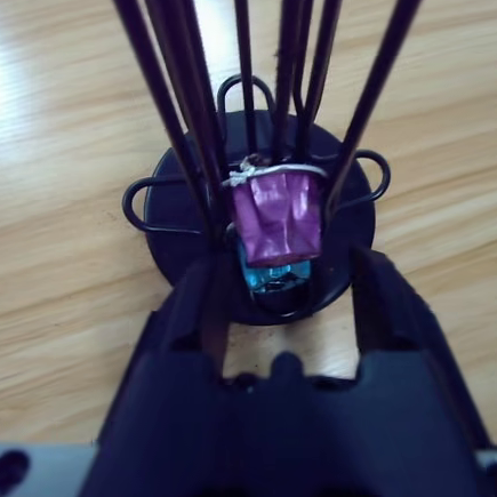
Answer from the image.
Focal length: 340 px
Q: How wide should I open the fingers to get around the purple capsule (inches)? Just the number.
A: 1.0
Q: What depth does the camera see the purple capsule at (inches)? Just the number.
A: 3.8
